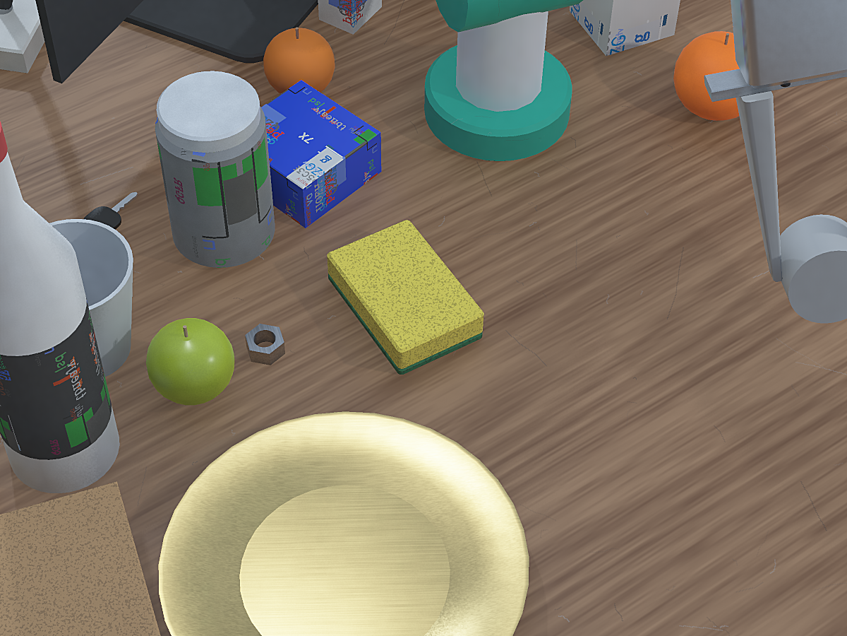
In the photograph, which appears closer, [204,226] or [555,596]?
[555,596]

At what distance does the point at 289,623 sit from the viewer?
992 millimetres

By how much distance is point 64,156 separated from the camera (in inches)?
49.86

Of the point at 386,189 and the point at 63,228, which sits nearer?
the point at 63,228

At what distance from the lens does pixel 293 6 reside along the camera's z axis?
4.516 feet

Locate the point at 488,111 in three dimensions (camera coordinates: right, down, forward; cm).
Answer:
(5.2, -16.7, 125.6)

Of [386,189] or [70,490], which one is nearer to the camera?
[70,490]

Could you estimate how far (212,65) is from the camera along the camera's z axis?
1.340 metres

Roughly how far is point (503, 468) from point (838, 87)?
497 millimetres

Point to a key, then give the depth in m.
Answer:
[110, 213], 1.222 m

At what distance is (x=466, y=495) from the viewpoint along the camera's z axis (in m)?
1.045

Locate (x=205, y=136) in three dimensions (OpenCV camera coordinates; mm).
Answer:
(-153, -127, 1086)

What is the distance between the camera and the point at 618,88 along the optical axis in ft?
4.355

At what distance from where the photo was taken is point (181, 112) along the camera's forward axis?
43.36 inches

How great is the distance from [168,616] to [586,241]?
0.447m

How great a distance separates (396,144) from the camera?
1.280 metres

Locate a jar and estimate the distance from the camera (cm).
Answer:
[215,168], 110.3 cm

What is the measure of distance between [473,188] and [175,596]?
1.414 feet

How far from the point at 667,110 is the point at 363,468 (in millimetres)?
446
